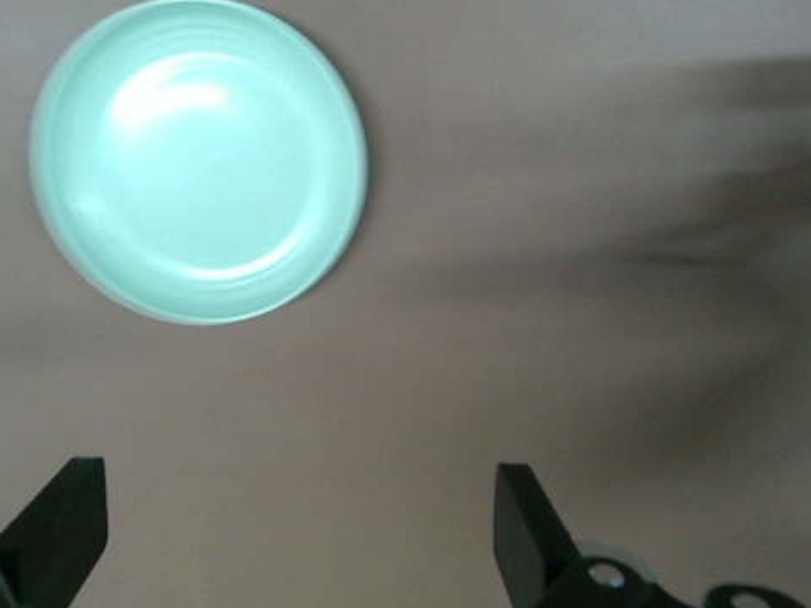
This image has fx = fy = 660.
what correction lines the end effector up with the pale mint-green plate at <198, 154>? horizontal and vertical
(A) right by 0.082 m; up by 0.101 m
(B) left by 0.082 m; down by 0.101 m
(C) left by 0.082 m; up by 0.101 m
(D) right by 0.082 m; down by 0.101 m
(C) left by 0.082 m; up by 0.101 m

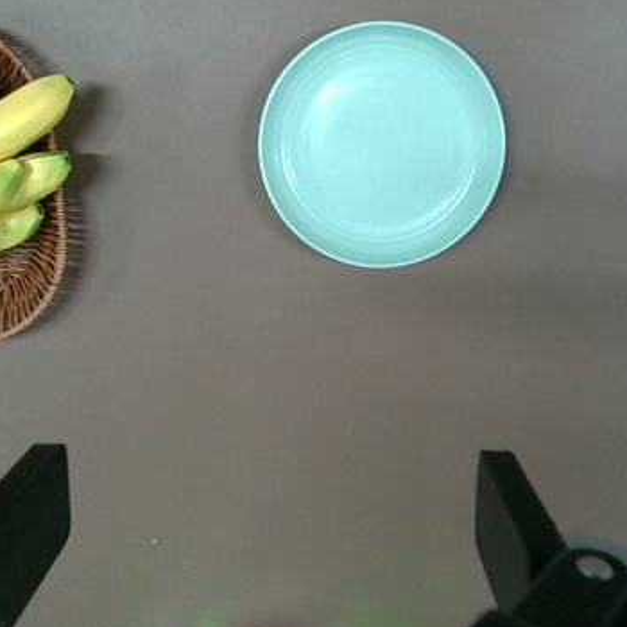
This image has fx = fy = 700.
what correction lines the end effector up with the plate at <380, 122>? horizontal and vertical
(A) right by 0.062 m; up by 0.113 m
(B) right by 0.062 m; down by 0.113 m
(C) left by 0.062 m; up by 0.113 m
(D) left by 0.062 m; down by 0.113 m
(A) right by 0.062 m; up by 0.113 m

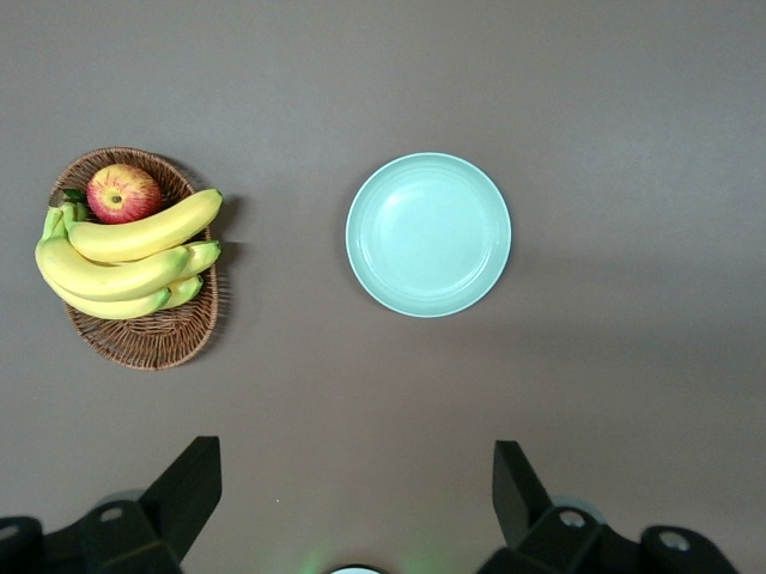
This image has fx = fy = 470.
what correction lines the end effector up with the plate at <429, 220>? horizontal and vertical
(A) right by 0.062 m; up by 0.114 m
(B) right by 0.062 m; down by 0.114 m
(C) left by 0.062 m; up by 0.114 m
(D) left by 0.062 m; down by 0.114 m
(A) right by 0.062 m; up by 0.114 m

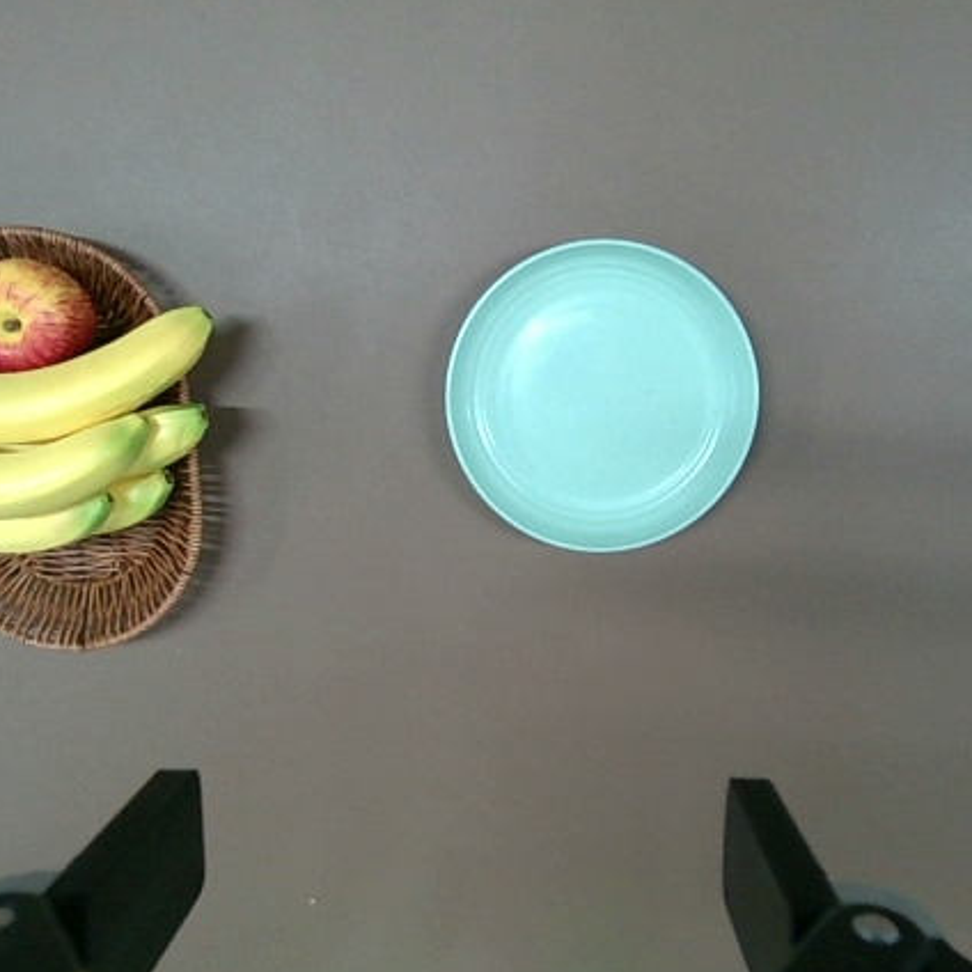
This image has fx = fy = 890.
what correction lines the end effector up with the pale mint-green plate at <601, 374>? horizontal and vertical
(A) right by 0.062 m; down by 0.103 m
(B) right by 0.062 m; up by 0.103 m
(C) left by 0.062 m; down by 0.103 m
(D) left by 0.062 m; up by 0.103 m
(B) right by 0.062 m; up by 0.103 m

